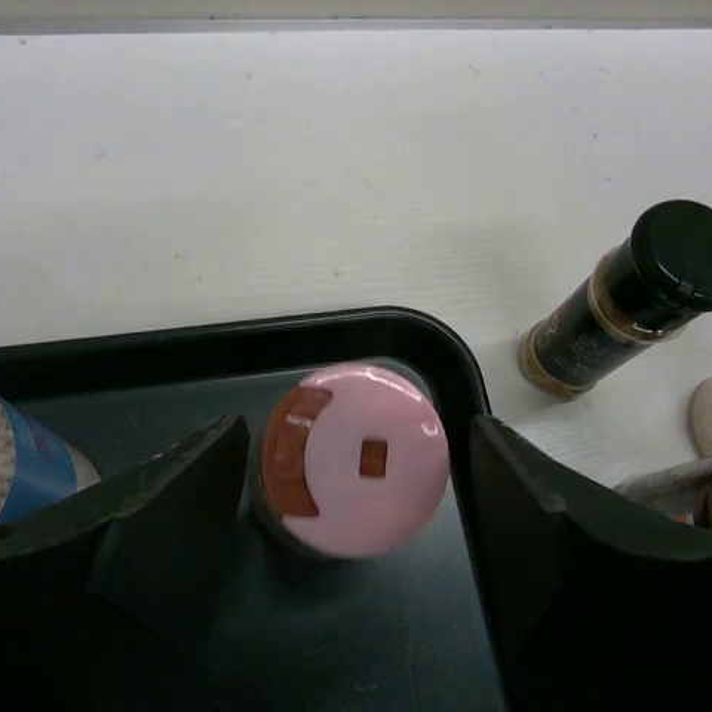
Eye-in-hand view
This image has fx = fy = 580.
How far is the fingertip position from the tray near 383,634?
~12 cm.
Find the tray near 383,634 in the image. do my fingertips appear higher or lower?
Higher.
